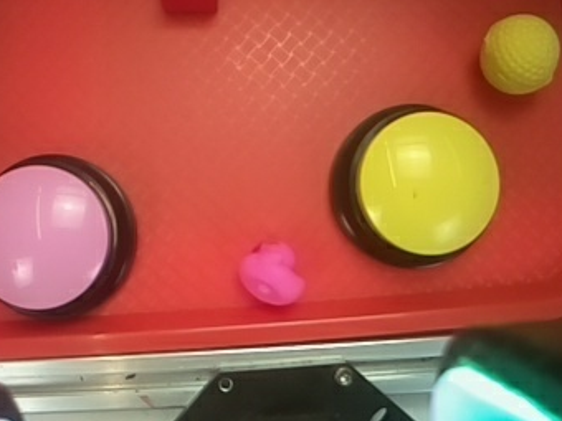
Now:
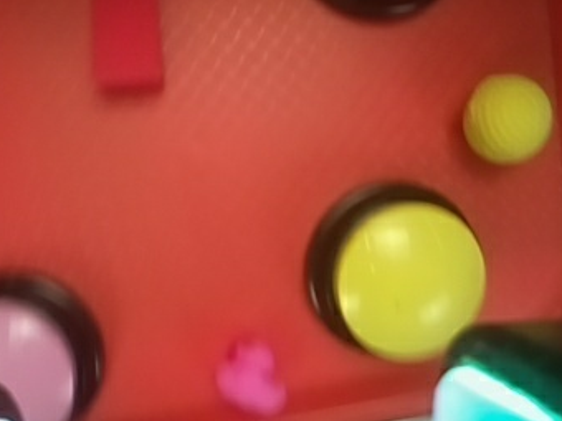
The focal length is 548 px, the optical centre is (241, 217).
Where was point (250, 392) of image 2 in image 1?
[271, 283]
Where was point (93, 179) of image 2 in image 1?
[147, 83]
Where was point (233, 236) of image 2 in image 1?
[267, 144]
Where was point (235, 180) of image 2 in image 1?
[272, 94]
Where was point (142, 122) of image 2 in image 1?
[196, 39]
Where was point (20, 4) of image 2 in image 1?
out of view
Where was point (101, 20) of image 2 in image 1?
out of view
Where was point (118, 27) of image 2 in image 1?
out of view
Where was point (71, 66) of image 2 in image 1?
out of view
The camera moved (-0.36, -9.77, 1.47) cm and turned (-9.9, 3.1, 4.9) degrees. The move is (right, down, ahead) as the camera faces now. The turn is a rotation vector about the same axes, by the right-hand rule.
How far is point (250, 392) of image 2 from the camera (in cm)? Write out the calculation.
In image 1: (271, 283)
Lens distortion: small
With the camera's turn undone = (271, 283) rotated by (9.9, -3.1, -4.9) degrees = (243, 187)
Parallax in y = 187 - 392 = -205 px
Pixels from centre = 187 - 217 = -30 px
Depth = (focal length * move down - pixels from centre * move ahead) / parallax = (548 * (-9.77) - (-30) * 1.47) / (-205) = (-5353.96 - (-44.1)) / (-205) = -5309.86 / (-205) = 25.9 cm
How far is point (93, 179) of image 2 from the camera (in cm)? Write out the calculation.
In image 1: (147, 83)
Lens distortion: small
With the camera's turn undone = (147, 83) rotated by (9.9, -3.1, -4.9) degrees = (93, -14)
Parallax in y = -14 - 179 = -193 px
Pixels from centre = -14 - 217 = -231 px
Depth = (focal length * move down - pixels from centre * move ahead) / parallax = (548 * (-9.77) - (-231) * 1.47) / (-193) = (-5353.96 - (-339.57)) / (-193) = -5014.39 / (-193) = 26.0 cm
